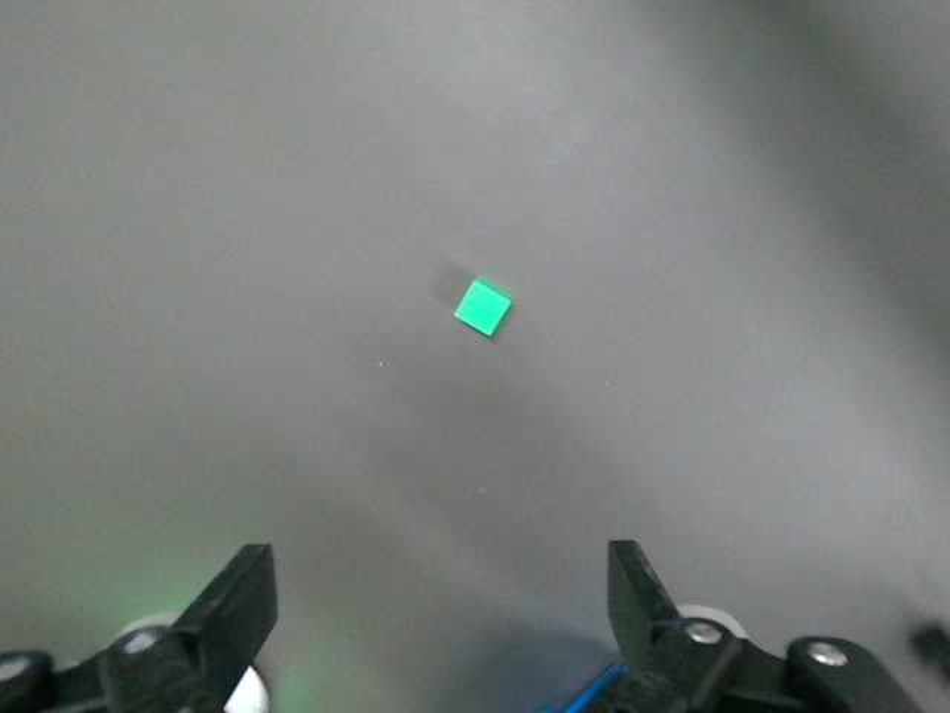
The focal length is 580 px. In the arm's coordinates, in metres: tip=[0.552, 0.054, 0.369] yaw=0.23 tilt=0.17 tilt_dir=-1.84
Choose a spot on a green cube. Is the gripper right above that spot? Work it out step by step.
Green cube: at (483, 305)
Going straight down, the gripper lands at: (501, 334)
Error right in the picture ≈ -0.014 m
Error up in the picture ≈ 0.032 m
Picture right, in the arm's axes = (cos(yaw), sin(yaw)) = (cos(0.23), sin(0.23)) = (0.974, 0.228)
Picture up, in the arm's axes = (-sin(yaw), cos(yaw)) = (-0.228, 0.974)
Move = error right * picture right + error up * picture up = -0.014 * (0.974, 0.228) + 0.032 * (-0.228, 0.974) = (-0.021, 0.028) m
Goal = tip + move = (0.552, 0.054) + (-0.021, 0.028) = (0.531, 0.082) m
Length of the move = sqrt((-0.021)^2 + 0.028^2) = 0.035 m
Lined up (within 0.02 m)? 0.035 >= 0.02, so no
